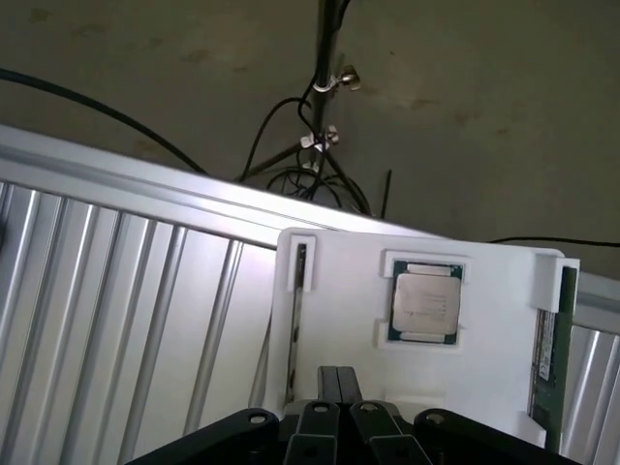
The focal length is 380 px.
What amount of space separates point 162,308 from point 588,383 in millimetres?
306

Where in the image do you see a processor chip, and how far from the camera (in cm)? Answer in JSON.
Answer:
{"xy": [425, 302], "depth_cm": 24.4}

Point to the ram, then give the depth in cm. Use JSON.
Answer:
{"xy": [548, 360], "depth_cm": 24.2}

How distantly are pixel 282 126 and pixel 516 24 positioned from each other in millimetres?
780

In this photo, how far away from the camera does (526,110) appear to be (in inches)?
44.83

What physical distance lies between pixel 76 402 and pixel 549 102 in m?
1.358

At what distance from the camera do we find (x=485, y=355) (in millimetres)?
257

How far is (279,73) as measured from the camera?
3.650 feet

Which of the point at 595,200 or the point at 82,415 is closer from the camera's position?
the point at 82,415

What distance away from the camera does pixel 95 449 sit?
0.859ft

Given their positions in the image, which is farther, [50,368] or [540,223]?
[540,223]

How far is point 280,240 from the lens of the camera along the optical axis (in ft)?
0.844

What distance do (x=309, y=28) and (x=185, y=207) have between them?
3.433ft

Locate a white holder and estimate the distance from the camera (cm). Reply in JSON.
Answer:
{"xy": [339, 321], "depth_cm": 25.5}

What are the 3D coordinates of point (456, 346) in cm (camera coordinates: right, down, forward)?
(9.6, 7.1, 24.7)

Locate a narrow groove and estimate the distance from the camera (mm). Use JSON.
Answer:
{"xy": [296, 300], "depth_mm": 248}

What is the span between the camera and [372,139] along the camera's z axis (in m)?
1.115

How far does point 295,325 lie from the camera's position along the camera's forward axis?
25.1 cm

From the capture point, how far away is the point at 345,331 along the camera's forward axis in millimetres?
255

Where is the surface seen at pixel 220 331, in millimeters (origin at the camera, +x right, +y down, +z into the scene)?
(-62, 66, 264)
